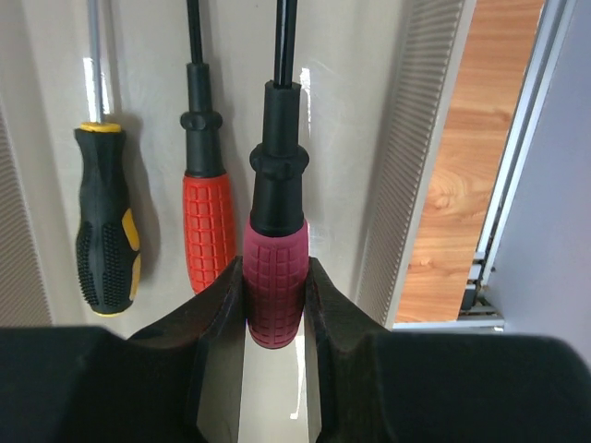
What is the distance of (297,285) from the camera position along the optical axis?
0.118 metres

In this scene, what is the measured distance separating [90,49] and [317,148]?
9.4 centimetres

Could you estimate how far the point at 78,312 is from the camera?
181mm

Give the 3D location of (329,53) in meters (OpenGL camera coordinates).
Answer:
(0.014, 0.065, -0.139)

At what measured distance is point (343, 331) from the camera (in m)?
0.074

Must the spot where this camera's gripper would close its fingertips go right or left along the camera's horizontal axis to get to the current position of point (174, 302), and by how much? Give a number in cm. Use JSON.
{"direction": "left", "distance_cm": 5.3}

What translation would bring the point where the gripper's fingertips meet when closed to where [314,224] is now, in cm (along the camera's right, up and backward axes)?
(1.7, 1.7, -2.0)

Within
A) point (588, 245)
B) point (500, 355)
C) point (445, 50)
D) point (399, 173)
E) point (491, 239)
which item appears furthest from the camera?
point (491, 239)

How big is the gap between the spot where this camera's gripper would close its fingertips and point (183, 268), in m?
0.053

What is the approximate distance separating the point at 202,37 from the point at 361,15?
0.060 m

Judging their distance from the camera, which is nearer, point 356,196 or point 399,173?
point 399,173

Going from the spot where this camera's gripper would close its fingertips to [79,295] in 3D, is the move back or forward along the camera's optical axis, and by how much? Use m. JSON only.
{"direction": "forward", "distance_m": 0.029}

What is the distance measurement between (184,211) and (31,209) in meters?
0.067

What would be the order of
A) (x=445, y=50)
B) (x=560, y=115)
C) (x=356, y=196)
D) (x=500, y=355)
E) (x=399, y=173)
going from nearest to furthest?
(x=500, y=355) → (x=445, y=50) → (x=399, y=173) → (x=356, y=196) → (x=560, y=115)

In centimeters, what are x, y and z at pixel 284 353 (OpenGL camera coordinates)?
(-0.4, -7.5, -19.9)

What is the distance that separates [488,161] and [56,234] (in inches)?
14.91

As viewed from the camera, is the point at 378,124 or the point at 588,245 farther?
the point at 588,245

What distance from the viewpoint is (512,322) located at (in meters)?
0.448

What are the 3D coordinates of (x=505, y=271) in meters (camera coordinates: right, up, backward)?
(0.275, -0.068, -0.460)

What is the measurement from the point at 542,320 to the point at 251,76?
42.5 cm

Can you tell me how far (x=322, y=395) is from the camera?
6.3cm

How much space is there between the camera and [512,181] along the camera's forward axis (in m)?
0.432

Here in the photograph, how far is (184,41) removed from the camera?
0.134 meters

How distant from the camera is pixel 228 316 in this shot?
0.299 feet

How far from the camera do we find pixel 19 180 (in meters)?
0.145

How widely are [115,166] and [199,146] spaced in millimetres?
35

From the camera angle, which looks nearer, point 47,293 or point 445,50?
point 445,50
